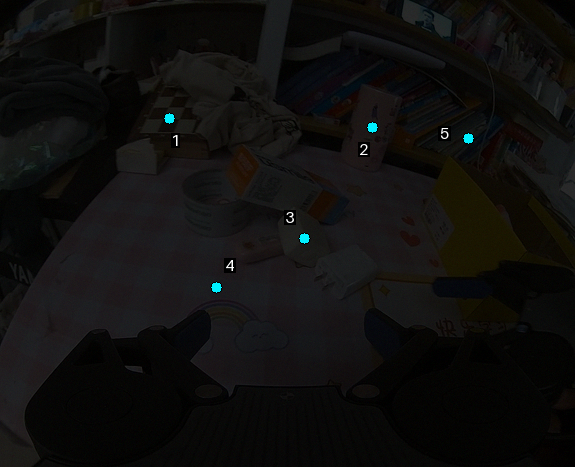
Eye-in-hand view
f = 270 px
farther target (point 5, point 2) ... point 5
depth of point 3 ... 0.255 m
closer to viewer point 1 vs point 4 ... point 4
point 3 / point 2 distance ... 0.302 m
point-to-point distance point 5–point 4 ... 0.723 m
